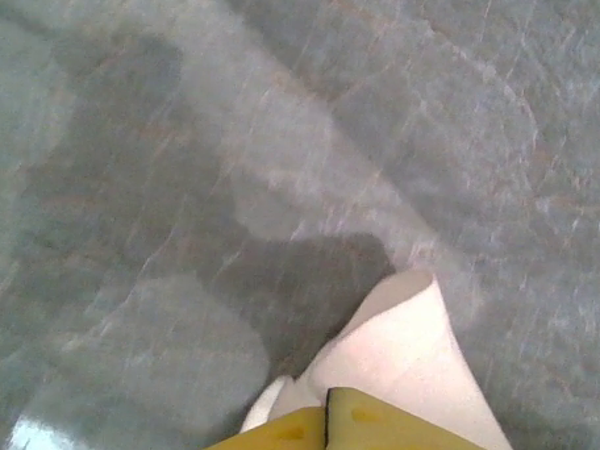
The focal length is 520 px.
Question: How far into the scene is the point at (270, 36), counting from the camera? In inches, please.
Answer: 5.5

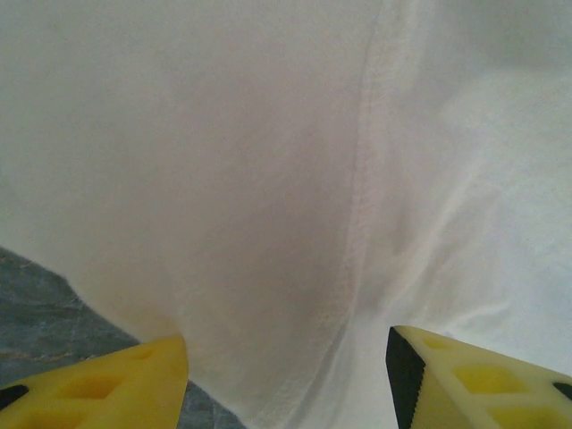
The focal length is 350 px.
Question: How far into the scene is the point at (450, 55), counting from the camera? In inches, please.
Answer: 4.0

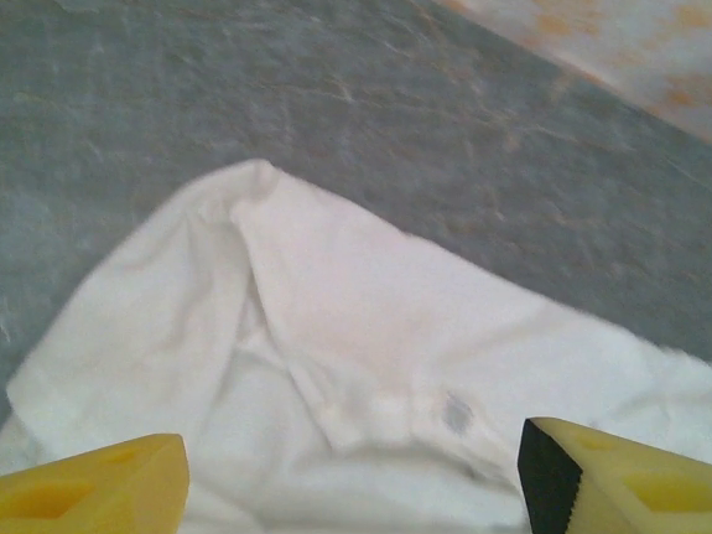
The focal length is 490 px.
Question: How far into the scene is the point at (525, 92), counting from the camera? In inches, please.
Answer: 15.4

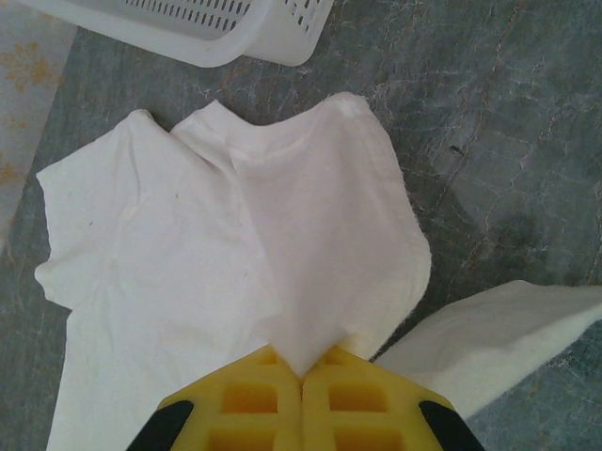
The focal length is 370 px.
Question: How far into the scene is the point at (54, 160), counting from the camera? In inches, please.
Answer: 18.1

